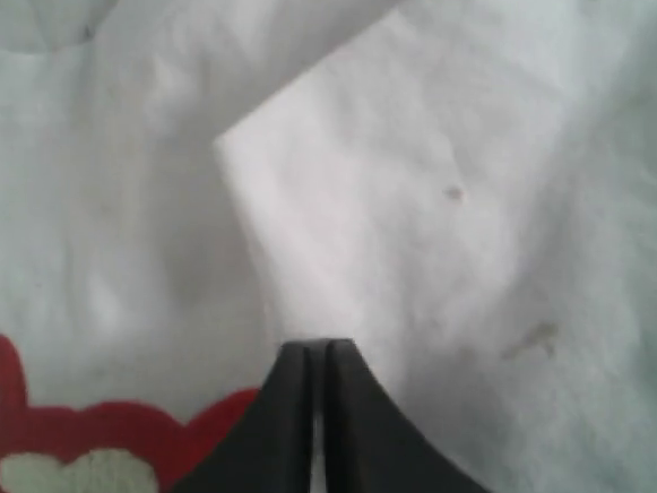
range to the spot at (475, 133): 11.9 centimeters
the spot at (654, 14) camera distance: 11.2 centimeters
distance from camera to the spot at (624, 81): 11.5 centimeters
